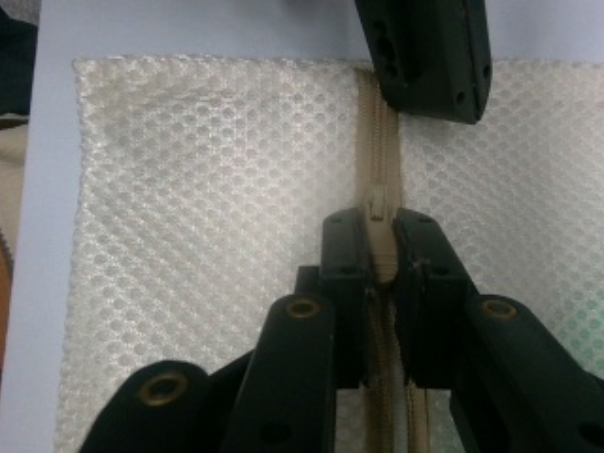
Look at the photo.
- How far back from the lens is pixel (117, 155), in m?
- 0.115 m
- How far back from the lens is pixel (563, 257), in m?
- 0.110 m
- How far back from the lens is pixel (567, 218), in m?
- 0.112 m
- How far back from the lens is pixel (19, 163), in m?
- 0.186 m
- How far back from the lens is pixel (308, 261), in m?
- 0.111 m
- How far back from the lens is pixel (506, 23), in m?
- 0.127 m
